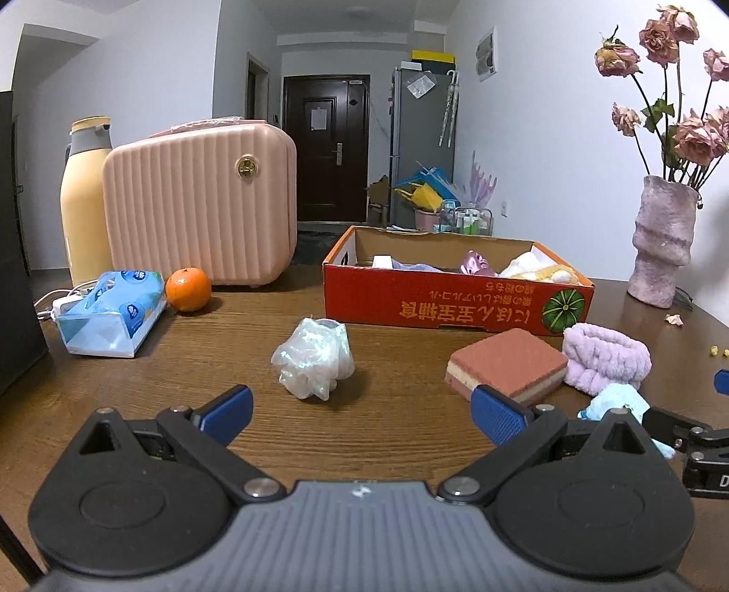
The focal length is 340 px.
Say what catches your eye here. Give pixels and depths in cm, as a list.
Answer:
- pink ribbed case (200, 204): 42.5 cm
- crumpled pearly plastic bag (315, 358): 24.6 cm
- lilac fluffy headband (605, 357): 25.4 cm
- red-topped sponge (508, 364): 27.0 cm
- tissue pack (113, 312): 28.5 cm
- cream bottle (86, 200): 42.1 cm

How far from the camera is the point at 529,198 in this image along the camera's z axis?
1494mm

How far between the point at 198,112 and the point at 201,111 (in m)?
0.02

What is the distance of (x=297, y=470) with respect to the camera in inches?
8.05

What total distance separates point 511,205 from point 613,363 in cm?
166.6

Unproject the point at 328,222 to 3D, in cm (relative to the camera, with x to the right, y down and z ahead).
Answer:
(-51.5, -105.0, 480.7)

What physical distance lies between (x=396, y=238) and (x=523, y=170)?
1.34 metres

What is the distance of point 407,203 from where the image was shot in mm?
2913

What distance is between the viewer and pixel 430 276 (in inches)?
14.43

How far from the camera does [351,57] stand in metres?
3.85

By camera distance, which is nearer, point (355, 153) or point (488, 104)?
point (488, 104)

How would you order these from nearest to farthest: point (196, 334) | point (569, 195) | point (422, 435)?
1. point (422, 435)
2. point (196, 334)
3. point (569, 195)

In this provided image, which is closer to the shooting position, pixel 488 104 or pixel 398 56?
pixel 488 104

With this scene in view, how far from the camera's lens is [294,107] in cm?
416.8

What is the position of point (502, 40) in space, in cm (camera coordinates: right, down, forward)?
(83.5, -156.0, 152.1)

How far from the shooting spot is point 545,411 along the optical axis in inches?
3.63

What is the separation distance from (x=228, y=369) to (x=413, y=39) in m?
4.05

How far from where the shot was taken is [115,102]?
2062 millimetres
